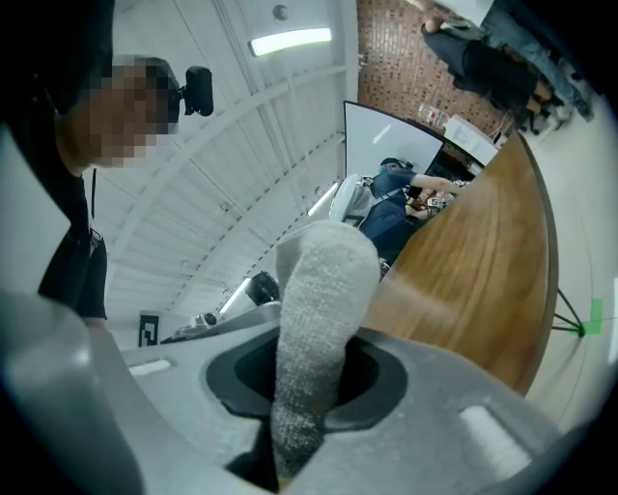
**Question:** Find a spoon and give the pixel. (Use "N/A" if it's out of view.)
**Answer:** N/A

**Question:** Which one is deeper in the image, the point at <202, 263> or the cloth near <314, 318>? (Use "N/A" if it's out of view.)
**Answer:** the point at <202, 263>

